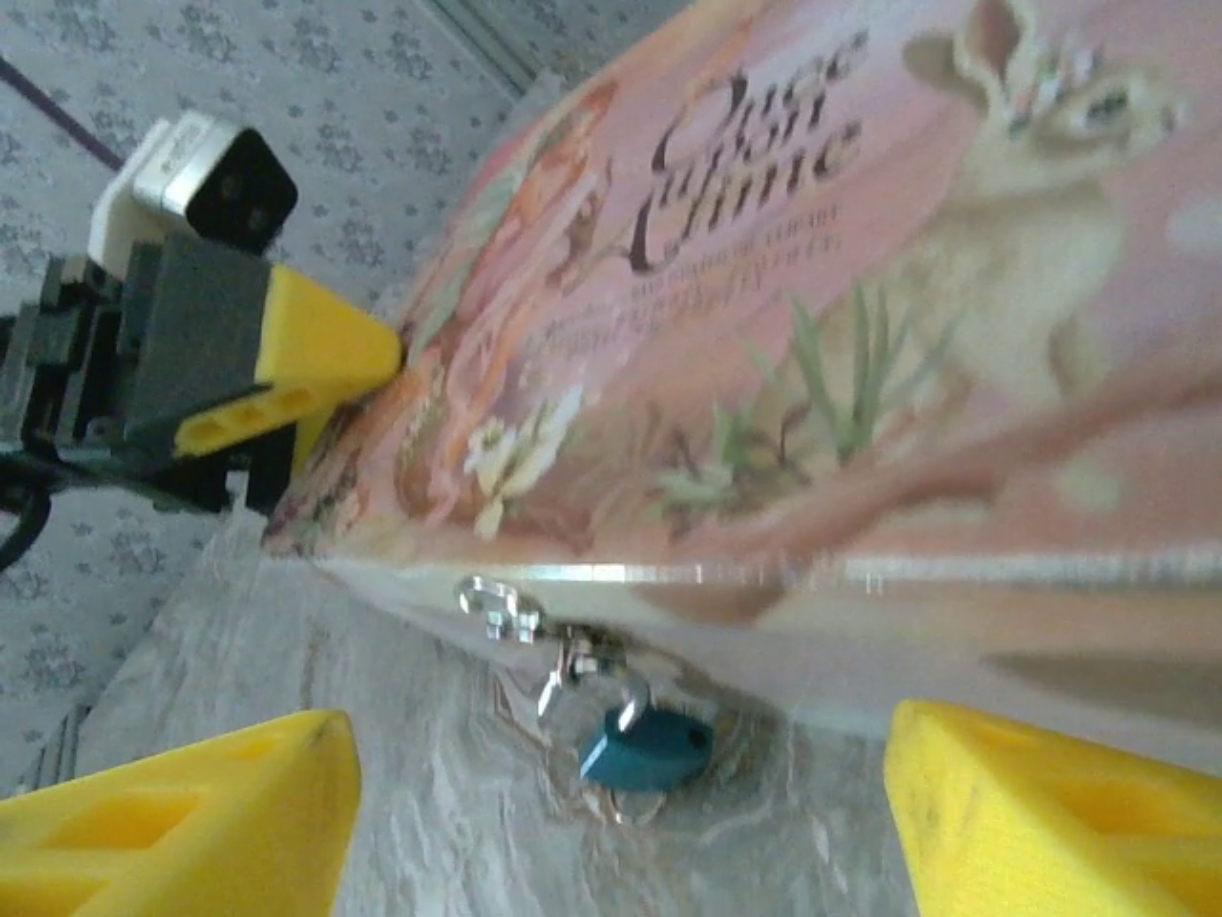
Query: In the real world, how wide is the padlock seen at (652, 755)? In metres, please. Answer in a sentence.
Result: That'd be about 0.019m.
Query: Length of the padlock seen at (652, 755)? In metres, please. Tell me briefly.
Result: around 0.028m
